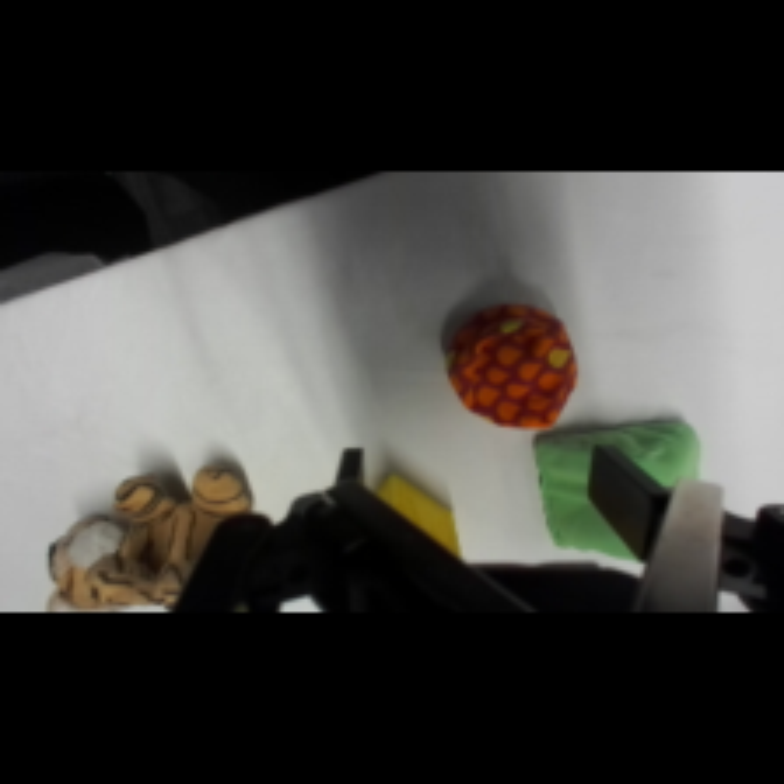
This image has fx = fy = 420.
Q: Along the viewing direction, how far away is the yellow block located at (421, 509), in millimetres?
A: 283
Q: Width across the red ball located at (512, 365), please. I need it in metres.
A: 0.069
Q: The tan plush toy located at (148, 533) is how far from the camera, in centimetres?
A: 27.8
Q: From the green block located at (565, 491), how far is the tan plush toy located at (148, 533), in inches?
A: 10.8
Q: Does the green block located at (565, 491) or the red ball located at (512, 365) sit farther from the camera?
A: green block
